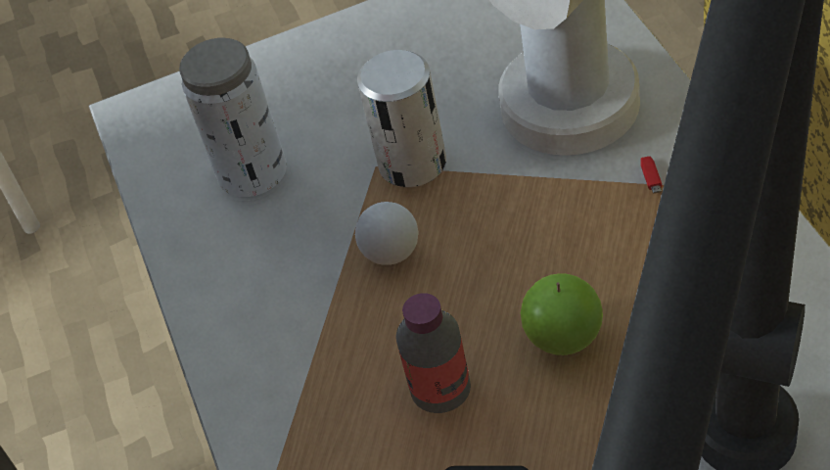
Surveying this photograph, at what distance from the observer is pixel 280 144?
4.357 feet

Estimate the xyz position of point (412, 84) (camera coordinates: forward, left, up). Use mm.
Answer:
(1224, 2, 133)

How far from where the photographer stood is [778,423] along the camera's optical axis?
1.048 meters

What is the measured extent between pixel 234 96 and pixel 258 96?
0.032m

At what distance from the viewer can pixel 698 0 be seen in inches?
95.61

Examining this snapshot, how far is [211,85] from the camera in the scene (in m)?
1.222

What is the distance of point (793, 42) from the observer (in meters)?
0.686

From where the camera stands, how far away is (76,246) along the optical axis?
2.267m

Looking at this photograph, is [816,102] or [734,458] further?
[816,102]

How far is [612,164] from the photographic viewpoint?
1292 mm

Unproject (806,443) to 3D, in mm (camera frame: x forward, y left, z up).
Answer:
(1074, -303, -161)

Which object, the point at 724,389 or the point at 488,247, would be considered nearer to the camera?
the point at 724,389

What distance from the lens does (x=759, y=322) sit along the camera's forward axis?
94.3 cm

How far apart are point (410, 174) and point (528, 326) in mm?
227

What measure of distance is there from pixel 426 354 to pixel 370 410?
0.099 meters

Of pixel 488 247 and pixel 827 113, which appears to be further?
pixel 827 113

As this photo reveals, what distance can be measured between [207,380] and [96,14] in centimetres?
161.9
